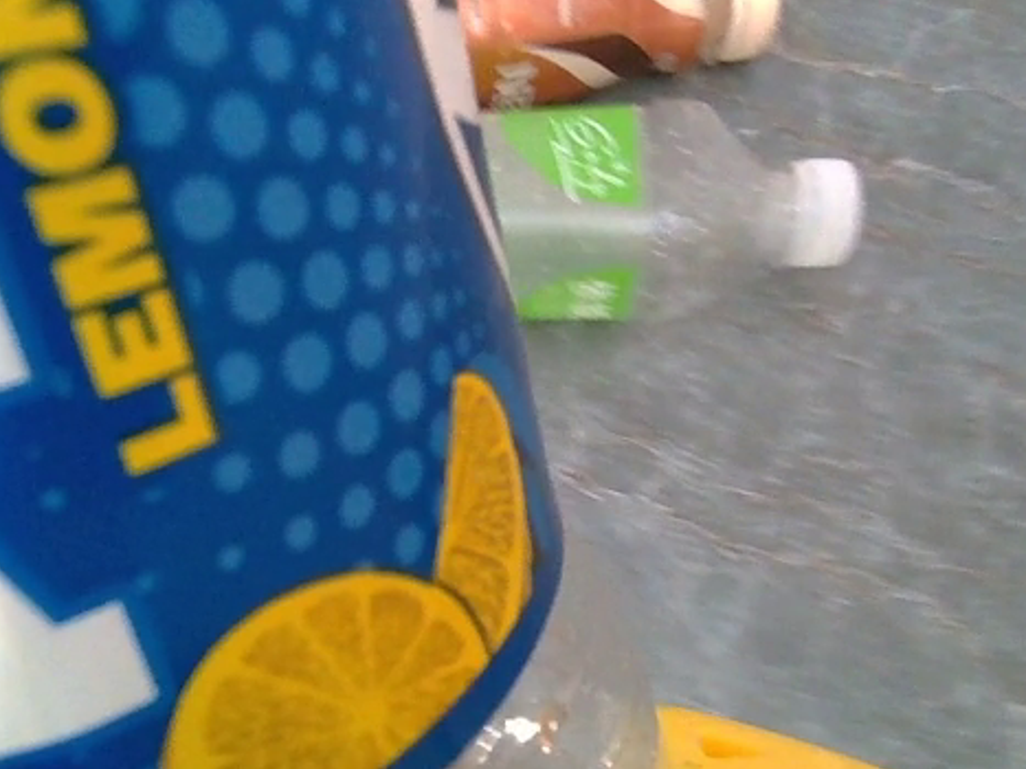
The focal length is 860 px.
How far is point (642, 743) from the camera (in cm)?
7.7
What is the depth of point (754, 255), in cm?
26.2
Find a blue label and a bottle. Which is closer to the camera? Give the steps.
Blue label: pixel (110, 407), depth ≈ 5.1 cm
Bottle: pixel (638, 212), depth ≈ 24.4 cm
Depths: 5.1 < 24.4
Closer: blue label
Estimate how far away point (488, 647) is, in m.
0.067
